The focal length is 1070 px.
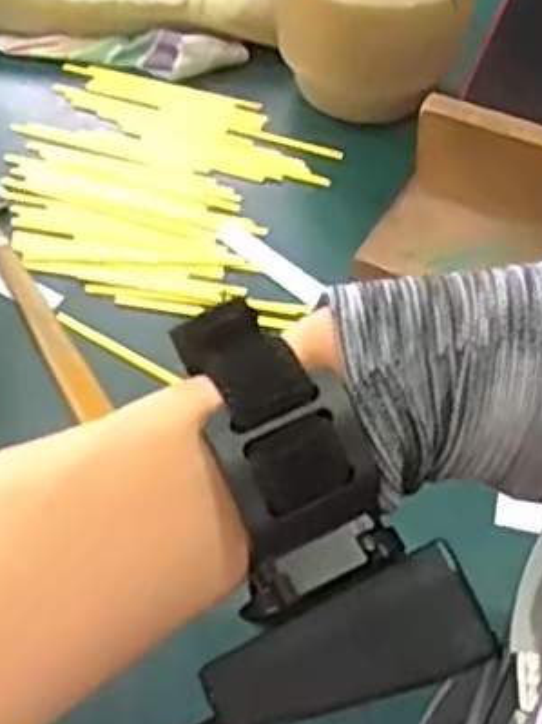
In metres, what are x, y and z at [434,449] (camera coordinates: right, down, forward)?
(0.041, 0.022, 0.267)

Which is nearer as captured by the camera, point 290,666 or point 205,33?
point 290,666

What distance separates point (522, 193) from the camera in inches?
19.92

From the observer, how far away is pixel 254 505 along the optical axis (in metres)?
0.25

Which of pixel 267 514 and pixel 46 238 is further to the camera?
pixel 46 238

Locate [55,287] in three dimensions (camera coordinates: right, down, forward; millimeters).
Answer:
(-106, -36, 520)

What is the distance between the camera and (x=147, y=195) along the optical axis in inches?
21.87

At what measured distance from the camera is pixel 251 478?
251mm

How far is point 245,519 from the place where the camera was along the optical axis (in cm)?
25.4

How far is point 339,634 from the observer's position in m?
0.26

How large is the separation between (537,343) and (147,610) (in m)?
0.11

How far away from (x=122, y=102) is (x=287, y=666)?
0.42 meters

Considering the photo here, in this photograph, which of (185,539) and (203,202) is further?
(203,202)

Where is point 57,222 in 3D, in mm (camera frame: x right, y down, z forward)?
(-109, -71, 541)

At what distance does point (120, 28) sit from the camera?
634 millimetres

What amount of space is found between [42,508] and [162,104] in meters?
0.41

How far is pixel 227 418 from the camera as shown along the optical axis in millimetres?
254

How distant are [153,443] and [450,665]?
0.09 m

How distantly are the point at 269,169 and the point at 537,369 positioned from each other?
0.34 metres

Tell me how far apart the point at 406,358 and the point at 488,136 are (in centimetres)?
27.6

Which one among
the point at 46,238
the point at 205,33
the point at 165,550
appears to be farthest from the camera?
the point at 205,33

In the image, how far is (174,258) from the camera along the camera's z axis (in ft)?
1.74

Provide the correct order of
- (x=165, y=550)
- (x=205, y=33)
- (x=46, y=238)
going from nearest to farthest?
(x=165, y=550) < (x=46, y=238) < (x=205, y=33)
